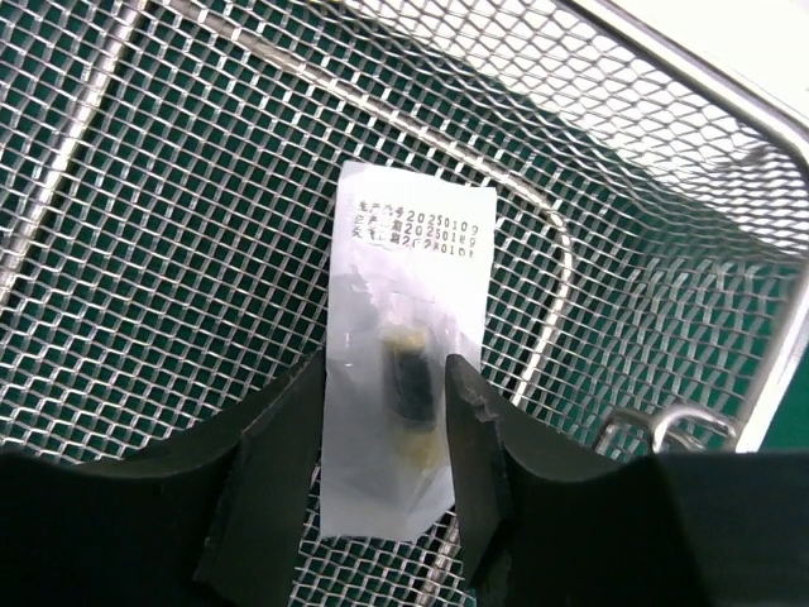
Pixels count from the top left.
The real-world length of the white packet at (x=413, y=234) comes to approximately 0.111 m.
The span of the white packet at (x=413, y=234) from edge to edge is 0.045 m.
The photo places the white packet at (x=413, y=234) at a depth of 0.142 m.
